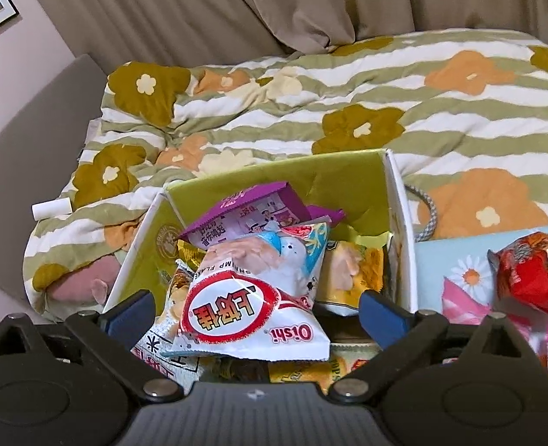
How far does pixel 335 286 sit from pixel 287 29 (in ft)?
3.67

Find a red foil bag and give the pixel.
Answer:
(546, 276)

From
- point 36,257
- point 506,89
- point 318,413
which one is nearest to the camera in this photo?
point 318,413

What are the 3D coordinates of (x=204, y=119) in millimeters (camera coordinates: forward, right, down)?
(1003, -224, -336)

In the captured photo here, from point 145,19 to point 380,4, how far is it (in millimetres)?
984

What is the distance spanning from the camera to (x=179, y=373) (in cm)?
20.5

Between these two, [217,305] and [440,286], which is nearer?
[217,305]

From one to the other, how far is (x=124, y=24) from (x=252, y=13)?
584mm

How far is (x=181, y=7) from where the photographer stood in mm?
1100

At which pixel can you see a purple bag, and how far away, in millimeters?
(246, 215), 261 millimeters

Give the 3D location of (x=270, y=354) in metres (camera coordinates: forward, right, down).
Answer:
(0.167, -0.001, 0.072)

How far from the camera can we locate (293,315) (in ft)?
0.56

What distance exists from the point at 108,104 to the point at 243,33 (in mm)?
628

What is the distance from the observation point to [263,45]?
4.053 feet

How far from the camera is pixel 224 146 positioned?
3.061 feet

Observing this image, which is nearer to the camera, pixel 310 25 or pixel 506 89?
pixel 506 89

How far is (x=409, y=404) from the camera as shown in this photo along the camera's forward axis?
0.166ft

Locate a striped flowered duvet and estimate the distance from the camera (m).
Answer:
(380, 93), 0.816 m

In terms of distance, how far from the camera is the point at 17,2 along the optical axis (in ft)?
2.78

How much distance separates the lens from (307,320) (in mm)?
169
